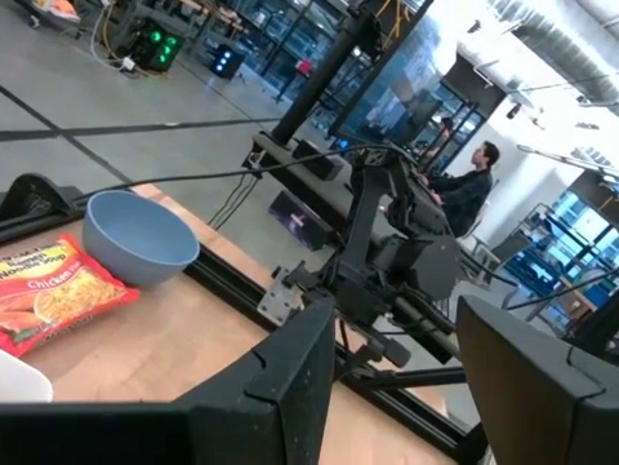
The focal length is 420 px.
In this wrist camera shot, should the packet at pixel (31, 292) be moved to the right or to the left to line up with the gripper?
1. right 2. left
1
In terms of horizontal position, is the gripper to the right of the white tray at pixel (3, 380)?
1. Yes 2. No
1
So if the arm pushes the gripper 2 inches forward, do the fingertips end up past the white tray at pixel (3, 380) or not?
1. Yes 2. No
2
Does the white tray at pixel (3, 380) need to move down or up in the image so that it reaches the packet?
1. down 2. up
2
